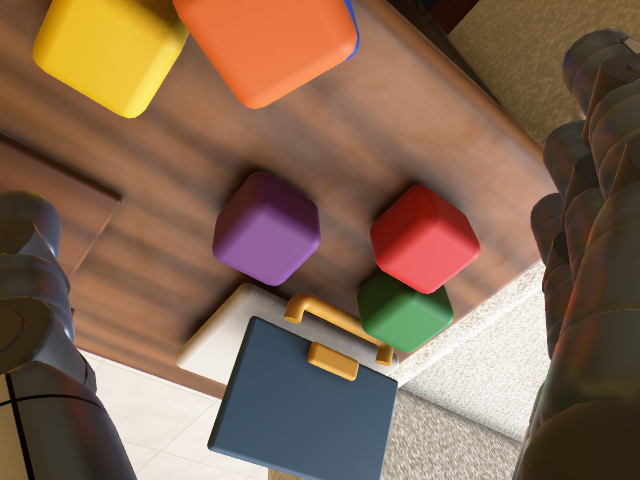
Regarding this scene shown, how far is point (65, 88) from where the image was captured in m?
0.303

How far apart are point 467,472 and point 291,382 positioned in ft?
2.635

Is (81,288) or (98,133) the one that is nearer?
(98,133)

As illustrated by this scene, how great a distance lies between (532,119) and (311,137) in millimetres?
356

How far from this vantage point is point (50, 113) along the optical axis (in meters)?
0.313

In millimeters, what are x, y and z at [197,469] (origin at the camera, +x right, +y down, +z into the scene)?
(-554, 1038, 2224)

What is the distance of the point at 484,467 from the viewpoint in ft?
3.506

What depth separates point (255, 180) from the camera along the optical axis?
33.4 centimetres

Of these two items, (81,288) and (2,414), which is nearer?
(2,414)

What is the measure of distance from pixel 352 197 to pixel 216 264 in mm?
126

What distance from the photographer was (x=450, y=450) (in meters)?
1.028

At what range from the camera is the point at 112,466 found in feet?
0.234

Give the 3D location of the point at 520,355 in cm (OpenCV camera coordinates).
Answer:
(41.6, 24.0, 101.9)

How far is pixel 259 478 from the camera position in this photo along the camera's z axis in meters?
2.319

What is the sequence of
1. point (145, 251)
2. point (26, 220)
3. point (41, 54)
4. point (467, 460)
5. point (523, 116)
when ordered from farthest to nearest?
1. point (467, 460)
2. point (523, 116)
3. point (145, 251)
4. point (41, 54)
5. point (26, 220)

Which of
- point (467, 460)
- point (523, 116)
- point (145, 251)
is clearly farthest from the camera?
point (467, 460)

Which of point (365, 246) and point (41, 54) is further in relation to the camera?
point (365, 246)

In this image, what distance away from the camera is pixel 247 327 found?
1.233 feet

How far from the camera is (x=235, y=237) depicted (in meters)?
0.324

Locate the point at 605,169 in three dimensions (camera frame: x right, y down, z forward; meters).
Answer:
(0.048, -0.012, 0.082)

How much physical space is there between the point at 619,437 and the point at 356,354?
1.369ft

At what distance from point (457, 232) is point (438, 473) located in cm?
77.8

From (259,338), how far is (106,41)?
0.744 feet
